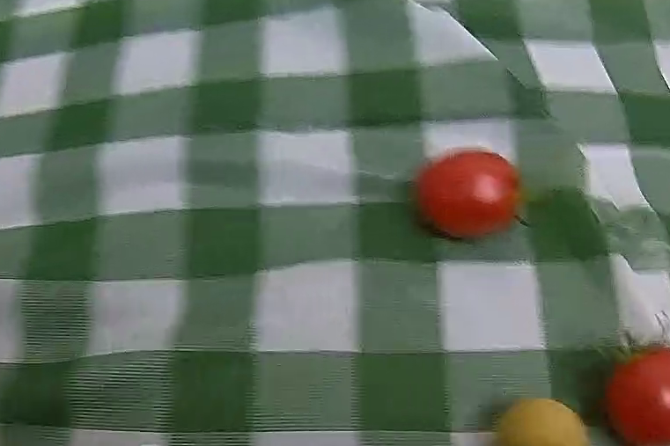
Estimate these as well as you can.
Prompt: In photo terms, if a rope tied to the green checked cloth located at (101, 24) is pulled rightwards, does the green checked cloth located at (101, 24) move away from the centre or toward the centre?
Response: Toward the centre

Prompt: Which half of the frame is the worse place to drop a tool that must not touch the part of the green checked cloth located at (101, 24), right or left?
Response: Left

